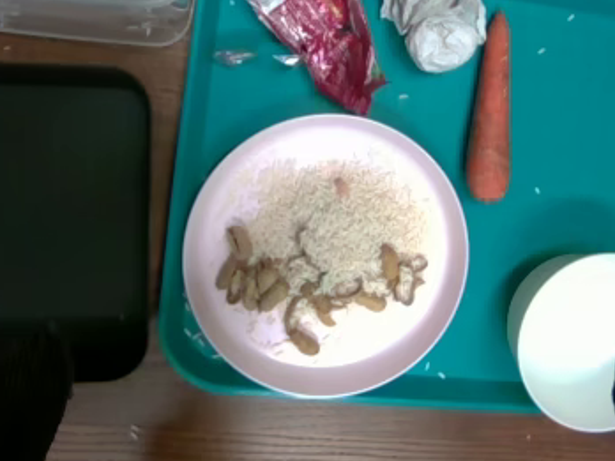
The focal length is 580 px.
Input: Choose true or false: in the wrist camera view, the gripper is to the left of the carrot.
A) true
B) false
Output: A
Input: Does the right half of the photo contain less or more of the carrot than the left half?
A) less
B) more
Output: B
